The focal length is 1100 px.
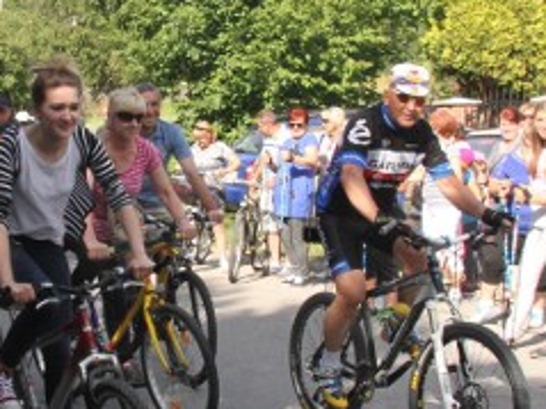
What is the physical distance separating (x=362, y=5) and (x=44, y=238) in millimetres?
16138

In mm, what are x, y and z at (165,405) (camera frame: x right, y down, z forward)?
(-625, 1162, 6394)

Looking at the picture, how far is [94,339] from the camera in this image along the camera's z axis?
4.83 metres

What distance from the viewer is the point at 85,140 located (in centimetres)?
528

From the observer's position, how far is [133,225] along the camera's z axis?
16.7 ft

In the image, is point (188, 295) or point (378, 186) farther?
point (188, 295)

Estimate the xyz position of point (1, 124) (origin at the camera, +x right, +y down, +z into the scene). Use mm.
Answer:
(-2594, -762, 10327)

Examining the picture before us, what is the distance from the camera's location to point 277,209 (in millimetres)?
12074

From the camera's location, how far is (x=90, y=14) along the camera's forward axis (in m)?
45.7

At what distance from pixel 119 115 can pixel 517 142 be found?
12.3 feet

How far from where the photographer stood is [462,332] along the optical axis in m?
5.42

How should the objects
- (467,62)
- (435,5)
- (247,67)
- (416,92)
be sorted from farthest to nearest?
(467,62) > (435,5) > (247,67) > (416,92)

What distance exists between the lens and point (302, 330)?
6.48 metres

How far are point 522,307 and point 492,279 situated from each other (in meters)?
0.61

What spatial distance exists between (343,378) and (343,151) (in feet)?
4.07

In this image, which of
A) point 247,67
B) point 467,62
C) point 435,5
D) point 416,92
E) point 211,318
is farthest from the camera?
point 467,62

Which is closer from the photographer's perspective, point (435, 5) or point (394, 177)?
point (394, 177)

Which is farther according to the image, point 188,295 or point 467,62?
point 467,62

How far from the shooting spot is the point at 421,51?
36.3m

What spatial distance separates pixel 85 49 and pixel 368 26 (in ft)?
90.1

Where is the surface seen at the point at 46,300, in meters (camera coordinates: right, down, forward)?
(-0.98, 0.42, 4.75)

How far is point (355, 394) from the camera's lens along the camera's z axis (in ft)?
19.8

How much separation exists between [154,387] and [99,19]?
40.6m
